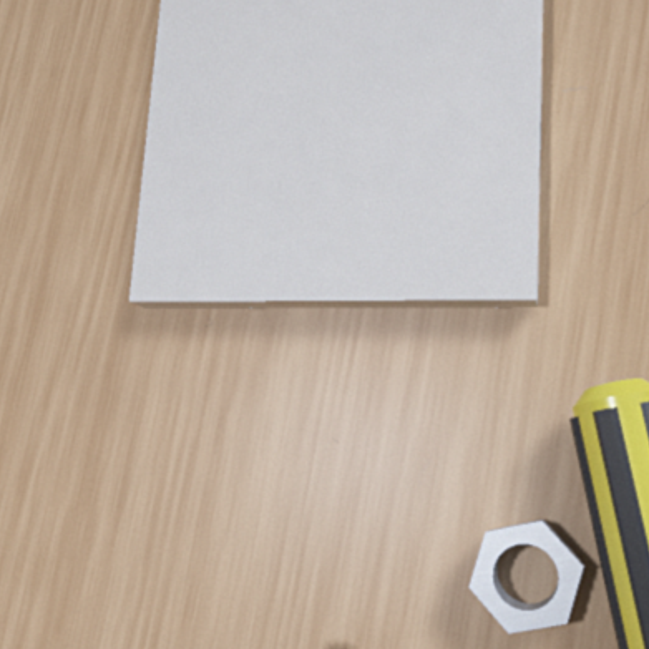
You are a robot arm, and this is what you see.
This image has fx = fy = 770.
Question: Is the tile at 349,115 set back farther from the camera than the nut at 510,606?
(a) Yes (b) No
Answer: a

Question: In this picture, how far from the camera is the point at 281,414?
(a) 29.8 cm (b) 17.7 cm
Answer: b

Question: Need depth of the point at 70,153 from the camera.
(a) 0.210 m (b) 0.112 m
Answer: a

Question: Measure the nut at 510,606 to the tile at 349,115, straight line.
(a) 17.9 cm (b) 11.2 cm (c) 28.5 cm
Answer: b

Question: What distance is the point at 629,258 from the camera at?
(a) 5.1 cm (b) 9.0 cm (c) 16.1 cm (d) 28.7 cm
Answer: c

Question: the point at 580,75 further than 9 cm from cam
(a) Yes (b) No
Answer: a

